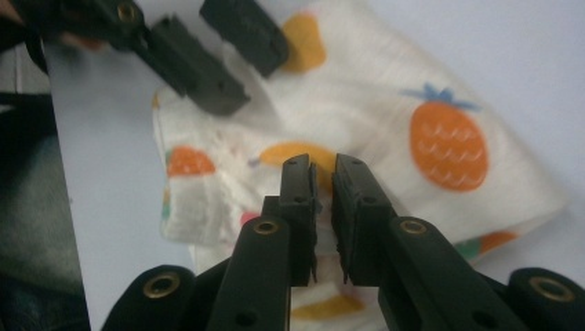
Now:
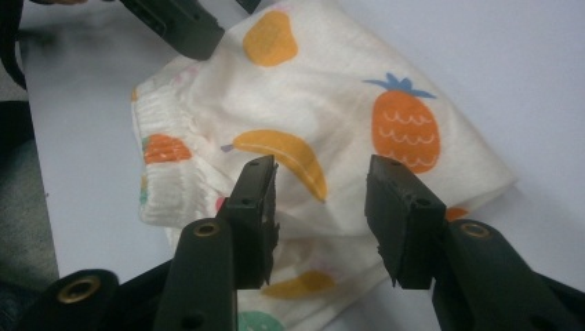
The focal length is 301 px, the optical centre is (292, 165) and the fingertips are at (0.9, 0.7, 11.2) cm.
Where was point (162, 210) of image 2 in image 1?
[185, 226]
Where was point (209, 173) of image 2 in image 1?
[234, 187]
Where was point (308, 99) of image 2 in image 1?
[339, 111]
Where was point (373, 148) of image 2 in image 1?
[412, 163]
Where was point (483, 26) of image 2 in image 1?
[528, 28]
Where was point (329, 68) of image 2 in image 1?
[361, 77]
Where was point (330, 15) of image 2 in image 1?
[361, 20]
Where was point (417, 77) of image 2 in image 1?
[458, 88]
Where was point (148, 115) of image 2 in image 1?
[171, 125]
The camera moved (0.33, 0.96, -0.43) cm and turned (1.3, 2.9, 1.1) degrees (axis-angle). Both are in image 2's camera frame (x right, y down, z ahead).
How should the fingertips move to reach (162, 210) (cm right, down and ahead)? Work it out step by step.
Same point in image 1: (185, 226)
Lens distortion: small
With the camera's turn undone = (185, 226) rotated by (-1.3, -2.9, -1.1) degrees = (168, 237)
Disparity in y = 237 - 210 = 27 px
Pixels from centre = 237 - 165 = 72 px
Depth = (focal length * move down - pixels from centre * move ahead) / disparity = (301 * 0.96 - 72 * (-0.43)) / 27 = (288.96 - (-30.96)) / 27 = 319.92 / 27 = 11.8 cm
Right of the camera = (x - centre x) * depth / focal length = (162 - 292) * 11.8 / 301 = -5.1 cm
Down from the camera = (y - centre y) * depth / focal length = (210 - 165) * 11.8 / 301 = 1.8 cm
From the fingertips = (right, down, depth) - fingertips = (-5.1, 1.8, 11.8) - (0.9, 0.7, 11.2) = (-6.0, 1.1, 0.6) cm
If I closed now, would that point be between the fingertips? no
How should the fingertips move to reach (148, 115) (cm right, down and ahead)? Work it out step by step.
Same point in image 1: (171, 125)
Lens distortion: small
With the camera's turn undone = (171, 125) rotated by (-1.3, -2.9, -1.1) degrees = (153, 134)
Disparity in y = 134 - 115 = 19 px
Pixels from centre = 134 - 165 = -31 px
Depth = (focal length * move down - pixels from centre * move ahead) / disparity = (301 * 0.96 - (-31) * (-0.43)) / 19 = (288.96 - 13.33) / 19 = 275.63 / 19 = 14.5 cm
Right of the camera = (x - centre x) * depth / focal length = (148 - 292) * 14.5 / 301 = -6.9 cm
Down from the camera = (y - centre y) * depth / focal length = (115 - 165) * 14.5 / 301 = -2.4 cm
From the fingertips = (right, down, depth) - fingertips = (-6.9, -2.4, 14.5) - (0.9, 0.7, 11.2) = (-7.8, -3.1, 3.3) cm
If I closed now, would that point be between the fingertips? no
